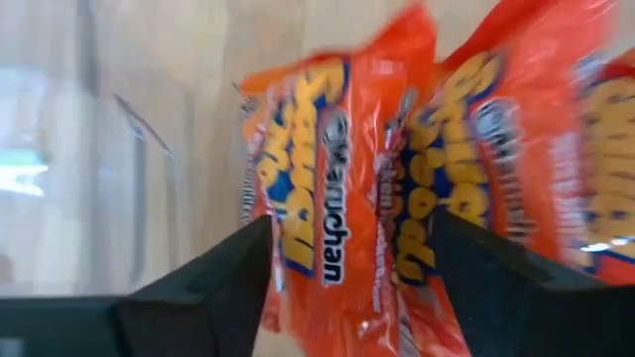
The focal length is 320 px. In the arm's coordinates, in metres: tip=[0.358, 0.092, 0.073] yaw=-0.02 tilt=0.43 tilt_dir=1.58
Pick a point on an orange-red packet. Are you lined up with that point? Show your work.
Orange-red packet: pixel (317, 198)
Where the gripper would land: (347, 235)
Gap right in the image ≈ -0.010 m
Gap up in the image ≈ 0.012 m
Image right, in the arm's axes = (cos(yaw), sin(yaw)) = (cos(-0.02), sin(-0.02)) = (1.000, -0.020)
Image up, in the arm's axes = (-sin(yaw), cos(yaw)) = (0.020, 1.000)
Move = gap right · image right + gap up · image up = -0.010 · (1.000, -0.020) + 0.012 · (0.020, 1.000) = (-0.010, 0.012) m
Target = tip + move = (0.358, 0.092) + (-0.010, 0.012) = (0.348, 0.104) m
Length of the move = √((-0.010)² + 0.012²) = 0.016 m
Lined up (within 0.02 m)? 0.016 < 0.02, so yes
